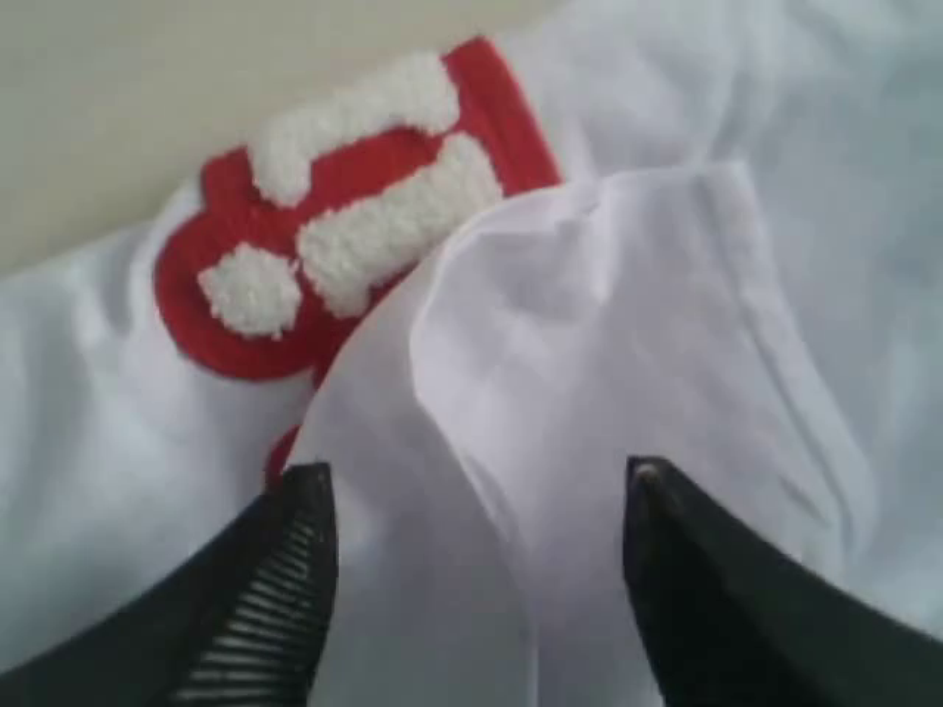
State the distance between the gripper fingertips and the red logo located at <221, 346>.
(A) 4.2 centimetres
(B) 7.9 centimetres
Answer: (B) 7.9 centimetres
